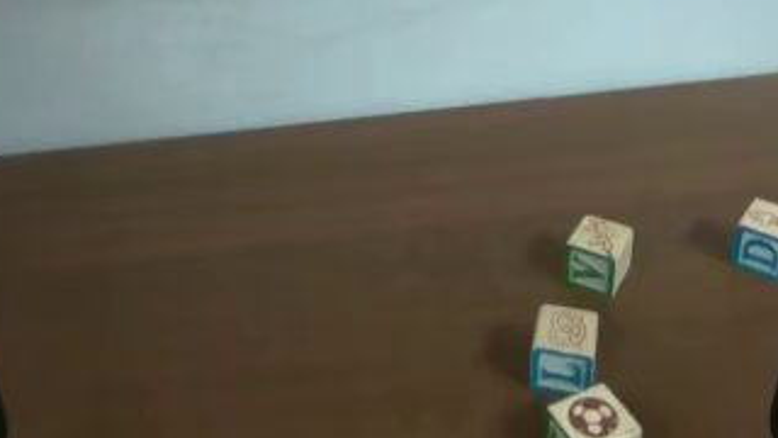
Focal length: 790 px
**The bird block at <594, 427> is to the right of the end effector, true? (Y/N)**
Y.

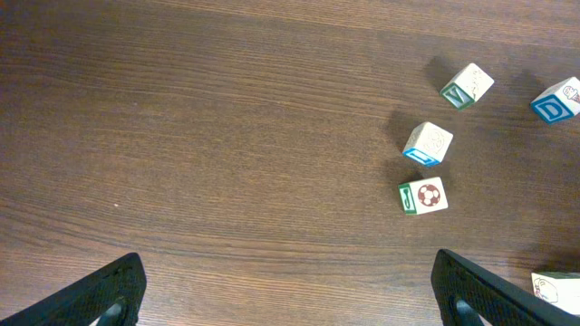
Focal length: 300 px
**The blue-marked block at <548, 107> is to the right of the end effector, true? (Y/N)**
Y.

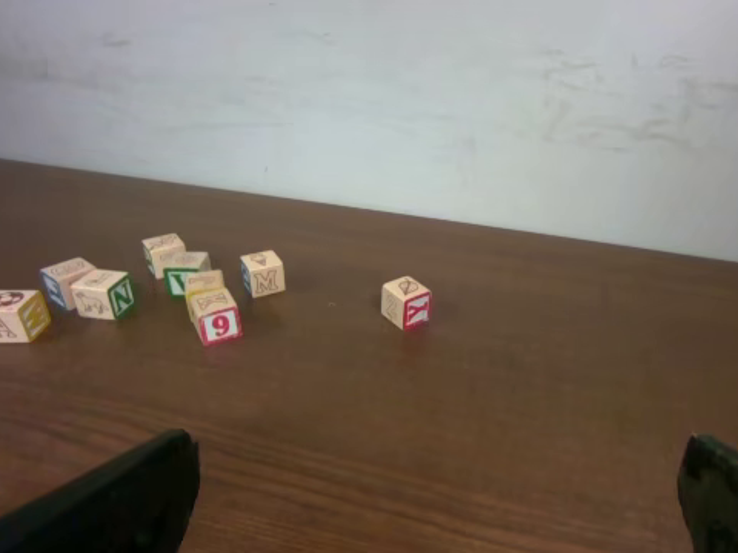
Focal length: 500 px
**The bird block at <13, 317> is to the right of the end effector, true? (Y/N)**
N.

